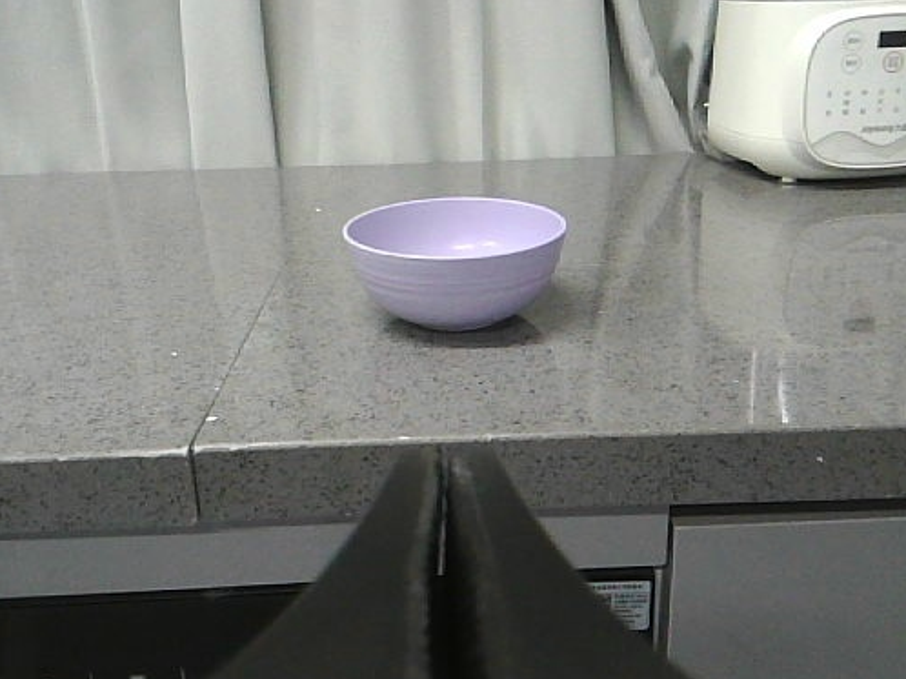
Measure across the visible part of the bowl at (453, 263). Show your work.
Real span ≈ 11.5 cm
Opposite edges: (353, 263), (555, 263)
Span in the image = 555 − 353 = 202 px
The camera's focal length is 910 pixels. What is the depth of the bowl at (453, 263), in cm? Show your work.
Depth = focal length × real span ÷ span in the image = 910 × 11.5 ÷ 202 = 51.8 cm
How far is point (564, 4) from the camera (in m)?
0.978
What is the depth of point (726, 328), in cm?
53.1
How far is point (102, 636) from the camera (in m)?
0.467
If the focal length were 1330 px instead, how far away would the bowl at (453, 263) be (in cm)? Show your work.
Depth = focal length × real span ÷ span in the image = 1330 × 11.5 ÷ 202 = 75.7 cm
